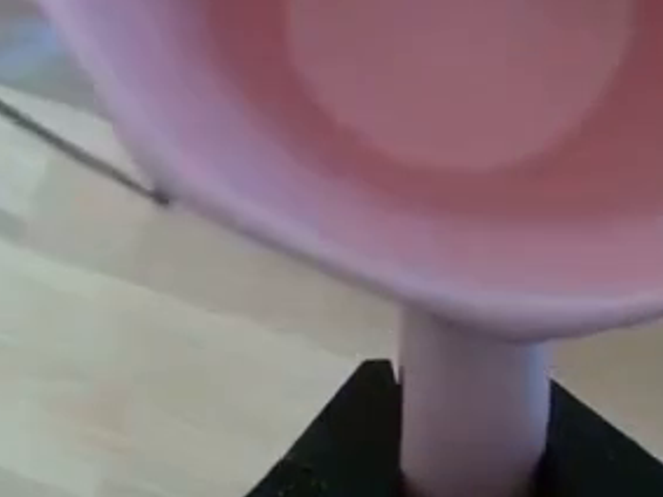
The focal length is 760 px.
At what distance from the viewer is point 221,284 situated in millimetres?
324

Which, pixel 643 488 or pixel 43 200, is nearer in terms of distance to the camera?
pixel 643 488

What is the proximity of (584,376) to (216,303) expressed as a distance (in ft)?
0.49

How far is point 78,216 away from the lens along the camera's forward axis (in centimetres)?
34.9

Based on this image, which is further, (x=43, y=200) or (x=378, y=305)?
(x=43, y=200)

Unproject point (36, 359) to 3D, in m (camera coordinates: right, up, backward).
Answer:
(-0.130, -0.049, -0.339)

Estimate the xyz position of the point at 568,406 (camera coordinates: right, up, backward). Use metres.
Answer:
(0.027, -0.018, -0.085)

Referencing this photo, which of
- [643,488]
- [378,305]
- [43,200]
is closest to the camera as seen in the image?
[643,488]

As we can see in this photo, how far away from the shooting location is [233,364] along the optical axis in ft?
1.03

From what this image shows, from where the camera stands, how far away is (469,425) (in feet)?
0.26

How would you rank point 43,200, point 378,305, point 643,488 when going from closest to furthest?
point 643,488 → point 378,305 → point 43,200

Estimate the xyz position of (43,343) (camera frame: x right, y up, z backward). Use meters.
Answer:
(-0.127, -0.042, -0.340)

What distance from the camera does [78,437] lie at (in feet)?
1.07

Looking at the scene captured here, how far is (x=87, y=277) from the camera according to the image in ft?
1.12

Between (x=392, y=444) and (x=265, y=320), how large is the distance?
0.24 meters

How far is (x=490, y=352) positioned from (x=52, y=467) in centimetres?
29.4

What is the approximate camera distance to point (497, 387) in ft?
0.26

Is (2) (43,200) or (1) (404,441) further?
(2) (43,200)

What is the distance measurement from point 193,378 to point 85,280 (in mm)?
69

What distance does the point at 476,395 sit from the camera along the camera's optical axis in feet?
0.26

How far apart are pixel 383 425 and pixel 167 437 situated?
0.25 meters

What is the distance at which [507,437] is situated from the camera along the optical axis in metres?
0.08

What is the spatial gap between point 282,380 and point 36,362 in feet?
0.38
